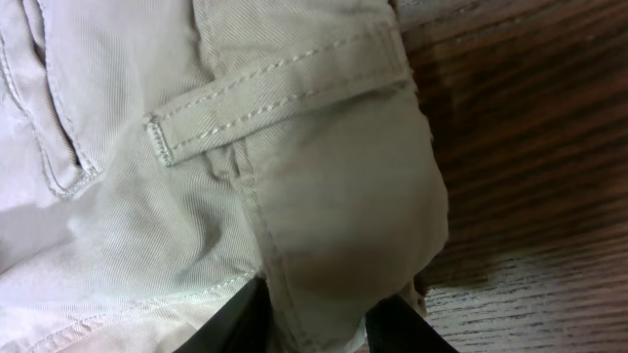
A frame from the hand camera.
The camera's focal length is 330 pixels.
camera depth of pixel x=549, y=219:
7.9 centimeters
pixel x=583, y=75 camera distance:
6.7 centimeters
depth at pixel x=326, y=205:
8.6 centimeters
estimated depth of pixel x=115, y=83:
10.4 centimeters
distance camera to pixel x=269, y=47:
8.4 centimeters
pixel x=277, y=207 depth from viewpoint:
8.8 centimeters
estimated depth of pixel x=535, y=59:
6.8 centimeters
